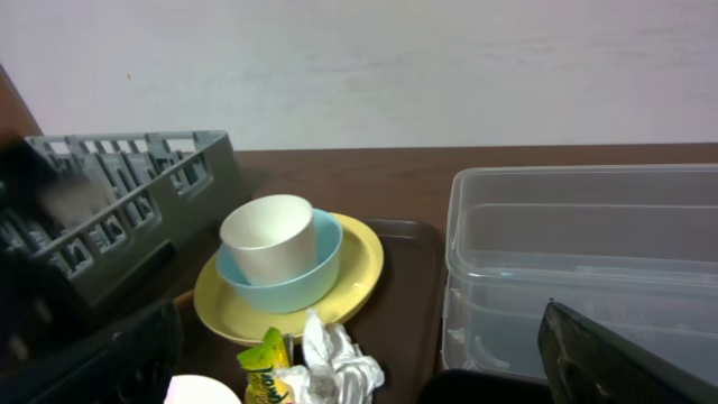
forward end effector travel left to the light blue bowl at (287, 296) ... 17.2 cm.
fingertip advance needed to reach the white cup at (248, 233) ... 20.2 cm.
the light blue bowl L-R distance from jaws ... Left by 5.8 cm.
lateral move to align with the white cup at (248, 233) ... Left by 9.4 cm.
